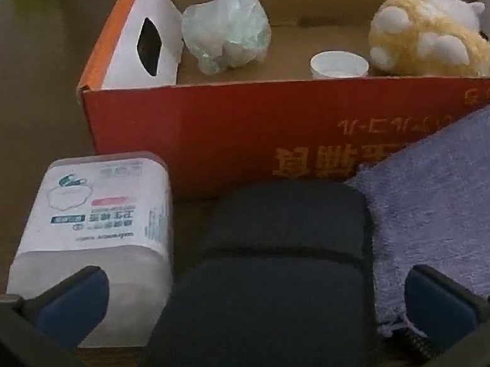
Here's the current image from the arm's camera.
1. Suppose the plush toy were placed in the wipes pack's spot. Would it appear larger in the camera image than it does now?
Yes.
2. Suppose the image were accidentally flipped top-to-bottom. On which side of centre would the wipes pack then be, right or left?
Left.
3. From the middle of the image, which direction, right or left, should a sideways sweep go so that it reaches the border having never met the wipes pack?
Right.
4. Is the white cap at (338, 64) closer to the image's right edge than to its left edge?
Yes.
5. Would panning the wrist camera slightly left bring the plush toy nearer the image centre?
No.
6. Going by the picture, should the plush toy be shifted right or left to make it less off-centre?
Left.
